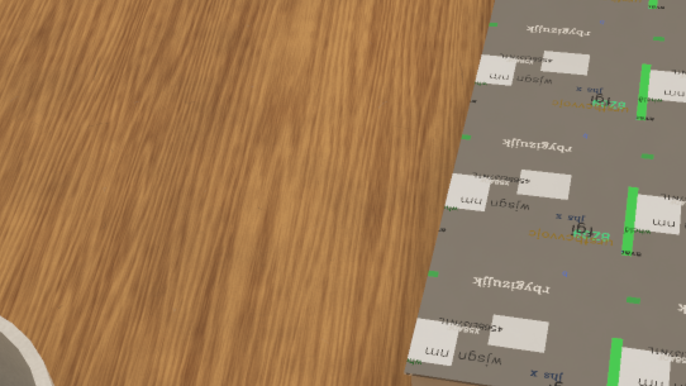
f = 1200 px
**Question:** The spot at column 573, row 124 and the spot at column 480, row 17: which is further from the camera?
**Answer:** I'd go with the spot at column 480, row 17.

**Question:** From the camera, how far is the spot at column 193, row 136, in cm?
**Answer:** Depth: 46.4 cm.

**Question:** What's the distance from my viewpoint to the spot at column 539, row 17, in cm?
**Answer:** It's roughly 45.7 cm from the lens.

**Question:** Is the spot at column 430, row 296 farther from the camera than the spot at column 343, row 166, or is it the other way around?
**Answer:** The spot at column 343, row 166, by depth.

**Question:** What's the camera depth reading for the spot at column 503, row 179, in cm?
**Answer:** The depth is 40.1 cm.

